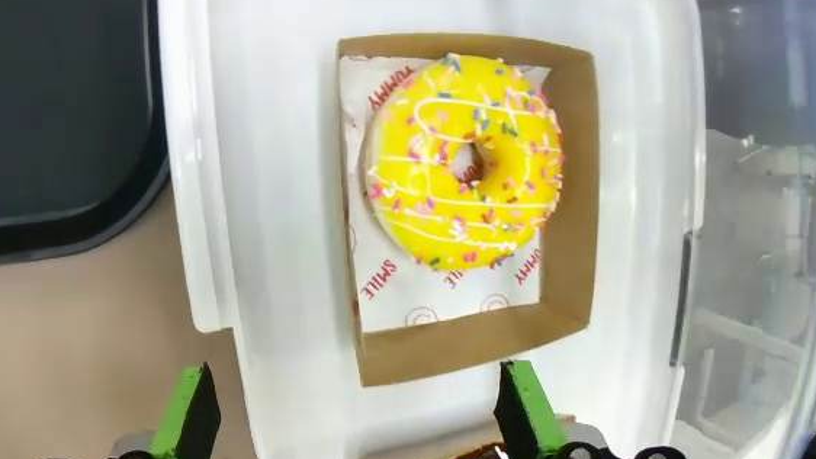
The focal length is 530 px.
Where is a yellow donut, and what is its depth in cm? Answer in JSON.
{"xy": [453, 224], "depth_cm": 21.4}
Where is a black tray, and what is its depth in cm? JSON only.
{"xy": [47, 151], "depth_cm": 18.4}
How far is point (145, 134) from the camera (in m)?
0.199
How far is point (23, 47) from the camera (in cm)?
17.3
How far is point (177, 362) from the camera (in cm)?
21.9
